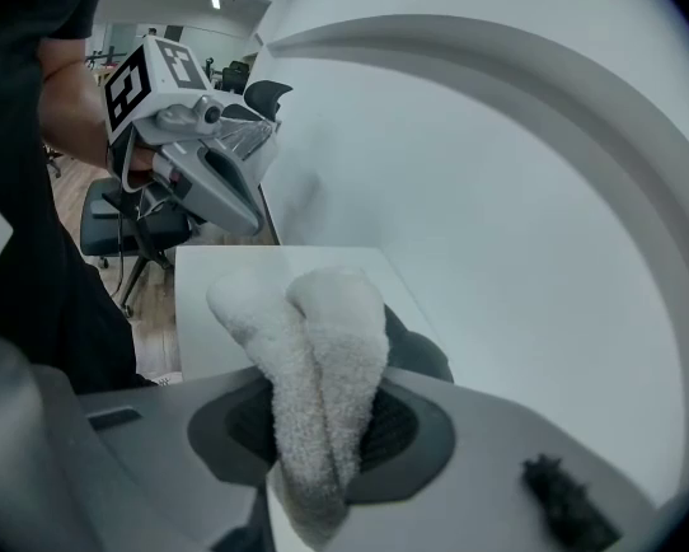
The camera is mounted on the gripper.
What is the depth value of the surface at (332, 241)? A rough figure will do. ~35 inches.
Between the surface at (247, 224) and the surface at (184, 324), what's the distance? A rough figure will do. ~8 inches.
If you stretched a string from the surface at (364, 132) straight to the surface at (218, 379), how long would it be? A rough figure will do. ~34 inches.
Check whether the distance from the camera to the surface at (364, 132) exceeds 20 inches. Return a boolean. True
With the surface at (247, 224) as zero, what's the depth of the surface at (393, 164)? A rough figure will do. ~17 inches.
Guess how far the surface at (184, 324) is from the lens. A rough figure will do. ~9 inches.
